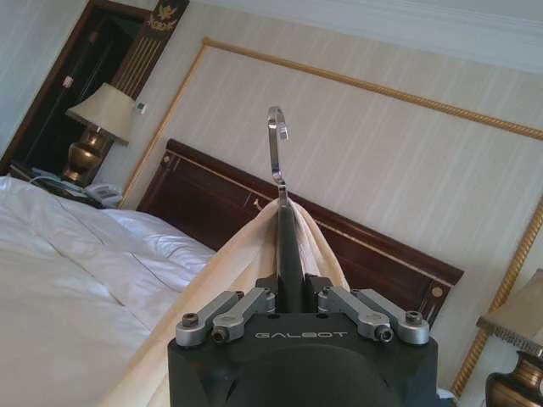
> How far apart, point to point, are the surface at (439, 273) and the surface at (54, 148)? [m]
3.48 meters.
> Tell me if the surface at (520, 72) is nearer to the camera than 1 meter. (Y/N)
N.
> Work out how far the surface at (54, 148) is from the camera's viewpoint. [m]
3.24 meters.
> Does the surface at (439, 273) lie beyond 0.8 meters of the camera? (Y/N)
Y.
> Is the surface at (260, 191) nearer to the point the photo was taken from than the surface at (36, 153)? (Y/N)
Y.
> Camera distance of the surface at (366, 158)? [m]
1.90 meters.
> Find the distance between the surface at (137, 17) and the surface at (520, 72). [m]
2.85 meters.
